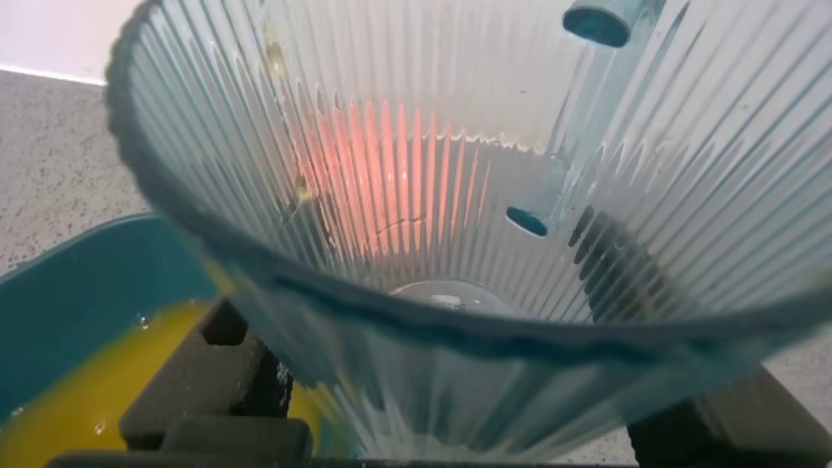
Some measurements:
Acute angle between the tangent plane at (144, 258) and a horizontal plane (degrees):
69 degrees
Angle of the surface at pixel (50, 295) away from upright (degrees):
20 degrees
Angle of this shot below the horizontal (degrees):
51 degrees
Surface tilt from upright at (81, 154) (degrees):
90 degrees
